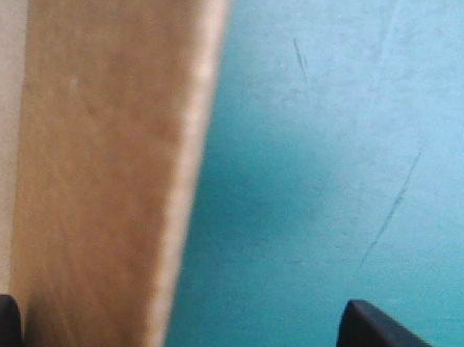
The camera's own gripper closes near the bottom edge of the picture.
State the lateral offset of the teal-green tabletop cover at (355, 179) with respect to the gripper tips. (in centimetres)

right 5.4cm

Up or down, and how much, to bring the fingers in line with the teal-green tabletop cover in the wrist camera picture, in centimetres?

up 2.3cm

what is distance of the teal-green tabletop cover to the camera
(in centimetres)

15.9cm

